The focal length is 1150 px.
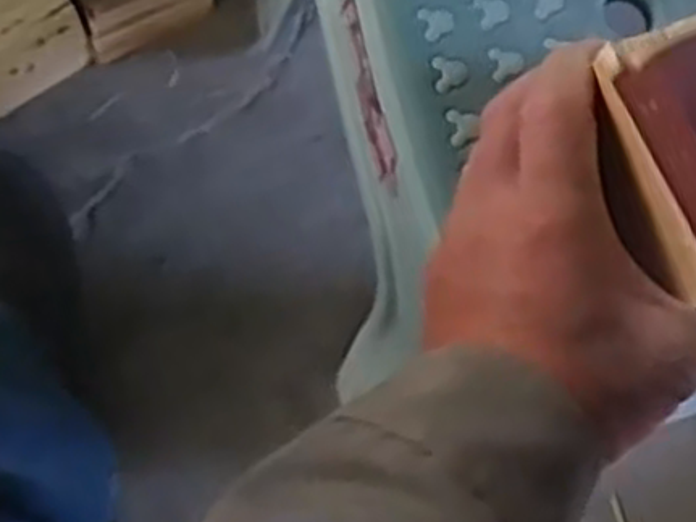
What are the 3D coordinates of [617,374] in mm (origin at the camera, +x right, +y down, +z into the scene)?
(90, 37, 390)

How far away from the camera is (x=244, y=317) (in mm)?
757

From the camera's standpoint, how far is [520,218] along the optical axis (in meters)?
0.40

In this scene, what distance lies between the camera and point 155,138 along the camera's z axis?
78.2 cm

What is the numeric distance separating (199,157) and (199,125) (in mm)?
23

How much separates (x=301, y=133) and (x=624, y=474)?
0.31 m

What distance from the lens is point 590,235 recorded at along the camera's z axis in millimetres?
392

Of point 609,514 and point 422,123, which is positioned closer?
point 422,123

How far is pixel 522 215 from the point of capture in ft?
1.31

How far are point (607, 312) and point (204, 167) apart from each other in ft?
1.45

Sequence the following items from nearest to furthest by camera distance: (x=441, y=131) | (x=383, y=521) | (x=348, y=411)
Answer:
(x=383, y=521)
(x=348, y=411)
(x=441, y=131)

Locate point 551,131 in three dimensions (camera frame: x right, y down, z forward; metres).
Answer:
(0.071, -0.046, 0.403)

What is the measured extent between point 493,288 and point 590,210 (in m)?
0.04

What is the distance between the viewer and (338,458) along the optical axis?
1.189 ft

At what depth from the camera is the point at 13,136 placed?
768 mm

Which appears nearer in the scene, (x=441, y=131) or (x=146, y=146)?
(x=441, y=131)

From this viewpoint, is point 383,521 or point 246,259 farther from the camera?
point 246,259

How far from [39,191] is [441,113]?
370mm

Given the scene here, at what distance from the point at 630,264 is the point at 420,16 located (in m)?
0.15

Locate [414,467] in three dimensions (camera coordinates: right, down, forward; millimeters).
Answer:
(20, 63, 358)

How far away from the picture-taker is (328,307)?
764mm

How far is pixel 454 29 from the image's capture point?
483mm

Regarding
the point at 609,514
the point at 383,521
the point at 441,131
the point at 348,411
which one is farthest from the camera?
the point at 609,514
